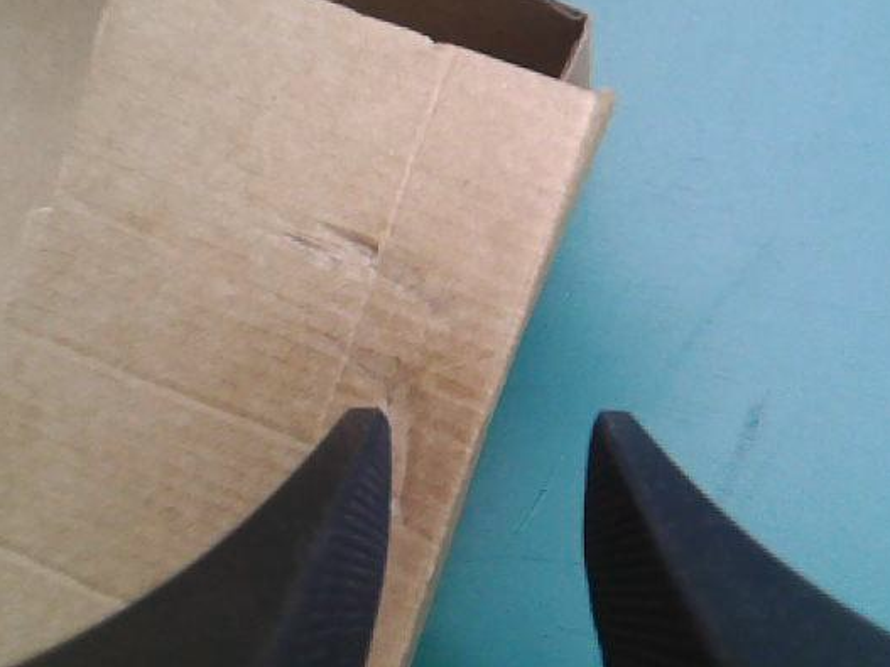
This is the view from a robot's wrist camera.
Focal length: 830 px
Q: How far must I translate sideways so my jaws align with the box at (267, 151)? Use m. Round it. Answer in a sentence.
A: It comes to 0.04 metres to the left.
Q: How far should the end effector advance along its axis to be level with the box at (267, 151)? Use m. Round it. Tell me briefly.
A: 0.05 metres in the pointing direction.
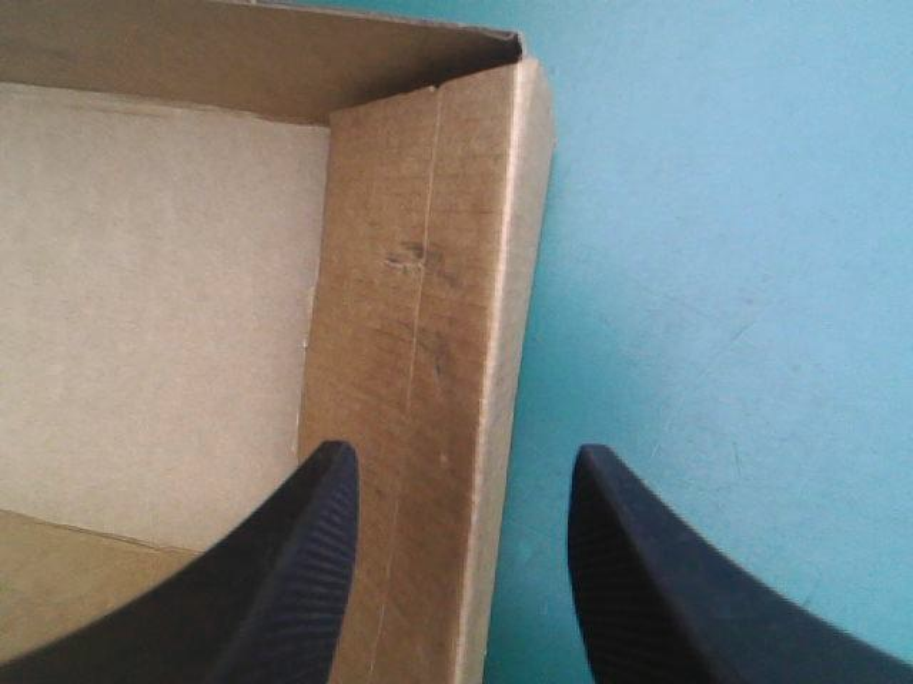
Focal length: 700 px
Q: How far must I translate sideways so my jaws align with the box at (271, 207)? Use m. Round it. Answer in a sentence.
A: It comes to 0.07 metres to the left.
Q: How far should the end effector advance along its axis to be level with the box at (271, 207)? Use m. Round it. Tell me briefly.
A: 0.17 metres in the pointing direction.
